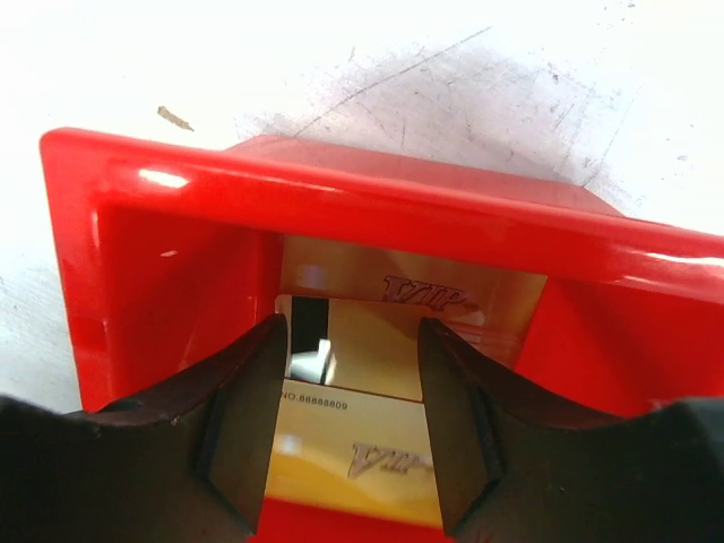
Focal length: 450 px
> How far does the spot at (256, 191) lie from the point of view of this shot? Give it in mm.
63 mm
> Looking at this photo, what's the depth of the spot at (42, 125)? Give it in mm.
144 mm
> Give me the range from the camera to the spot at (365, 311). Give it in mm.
148 mm
